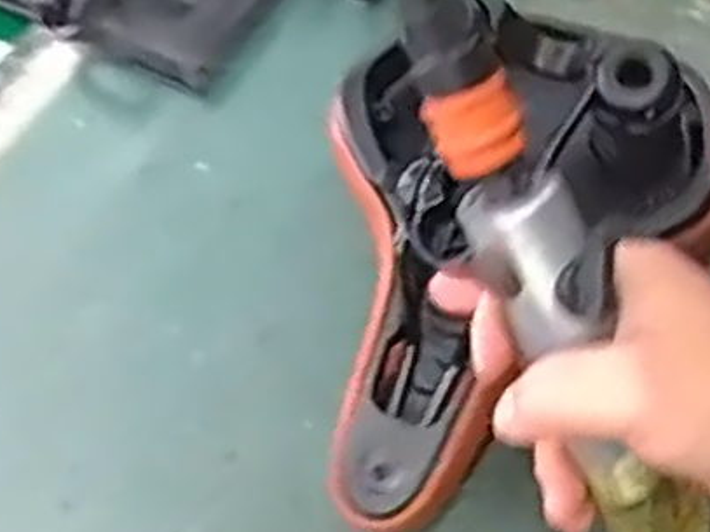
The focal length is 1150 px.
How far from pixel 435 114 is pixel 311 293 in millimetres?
217

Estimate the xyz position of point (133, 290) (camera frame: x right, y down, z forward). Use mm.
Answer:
(-105, 10, 578)

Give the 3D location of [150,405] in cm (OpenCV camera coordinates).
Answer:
(-9.0, 6.1, 54.8)

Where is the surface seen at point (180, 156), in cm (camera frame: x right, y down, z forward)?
(-9.0, -5.9, 61.5)

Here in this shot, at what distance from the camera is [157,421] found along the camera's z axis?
1.784ft

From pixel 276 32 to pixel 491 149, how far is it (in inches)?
11.81

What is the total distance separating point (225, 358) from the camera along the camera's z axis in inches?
21.92

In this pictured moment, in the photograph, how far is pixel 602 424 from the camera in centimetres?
36.5

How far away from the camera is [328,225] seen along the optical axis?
0.587 meters

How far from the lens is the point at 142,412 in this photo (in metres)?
0.547

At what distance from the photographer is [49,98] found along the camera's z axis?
0.641m

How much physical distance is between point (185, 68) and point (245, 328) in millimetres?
155

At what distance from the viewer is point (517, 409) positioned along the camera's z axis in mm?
389

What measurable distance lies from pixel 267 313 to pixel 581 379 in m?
0.230

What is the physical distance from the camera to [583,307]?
37.6 centimetres

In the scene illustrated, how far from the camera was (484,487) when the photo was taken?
1.686ft
